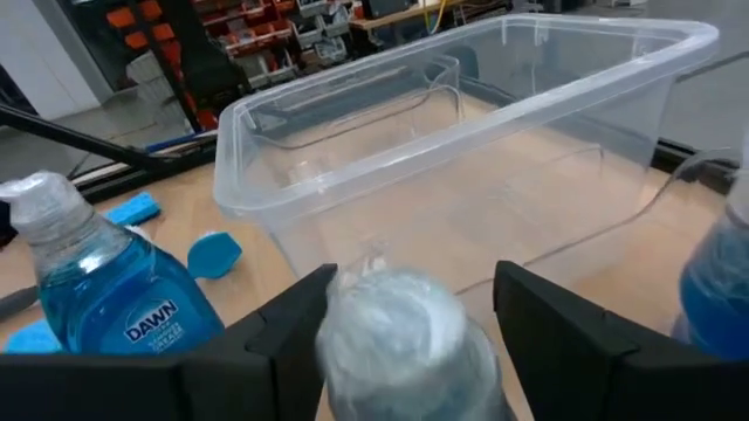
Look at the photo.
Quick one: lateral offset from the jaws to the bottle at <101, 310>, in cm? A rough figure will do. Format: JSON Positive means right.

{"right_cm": -16}

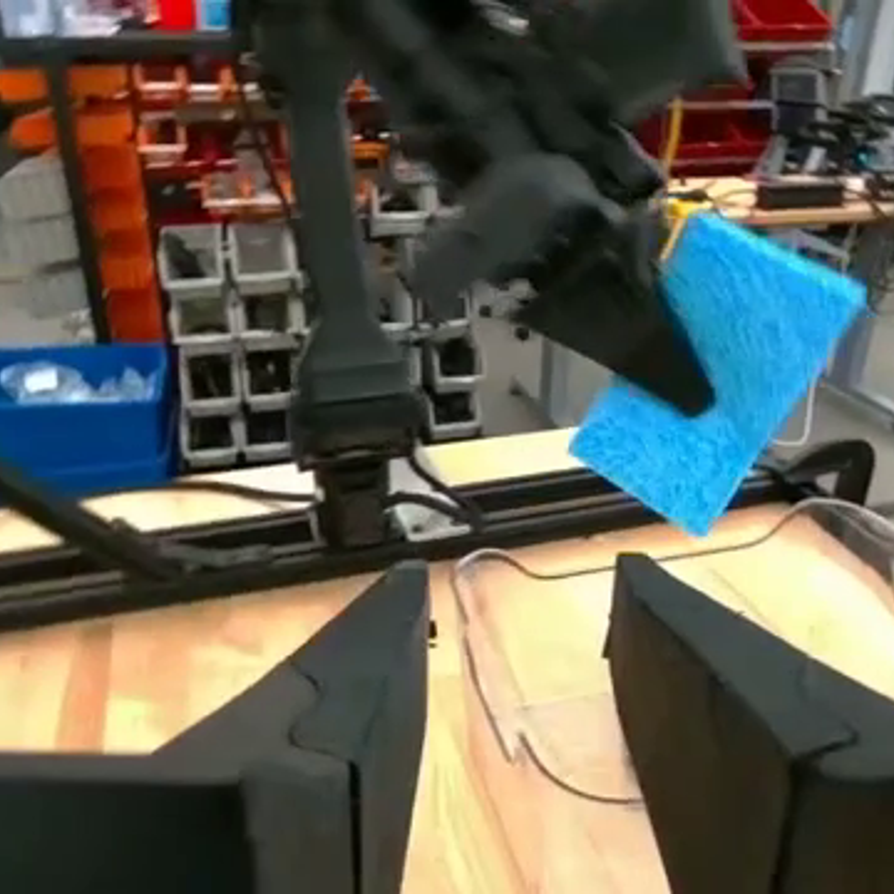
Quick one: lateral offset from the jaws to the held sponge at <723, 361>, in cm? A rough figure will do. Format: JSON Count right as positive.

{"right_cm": 9}

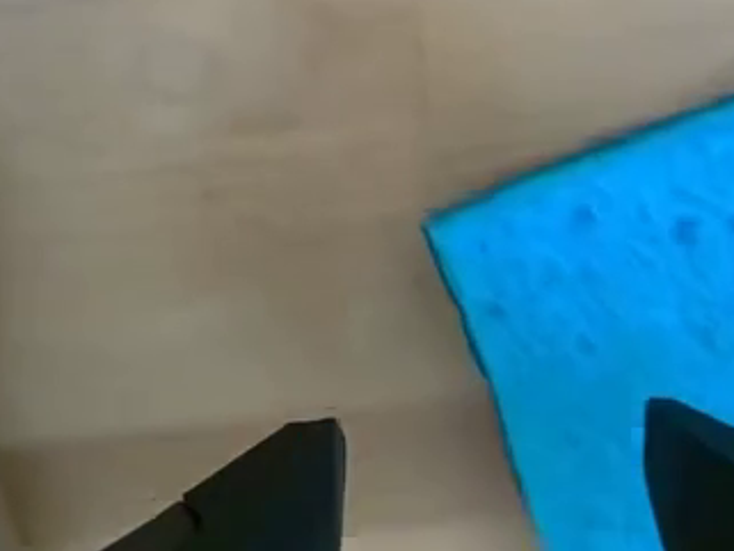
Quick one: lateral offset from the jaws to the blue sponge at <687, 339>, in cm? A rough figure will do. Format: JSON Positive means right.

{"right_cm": 3}

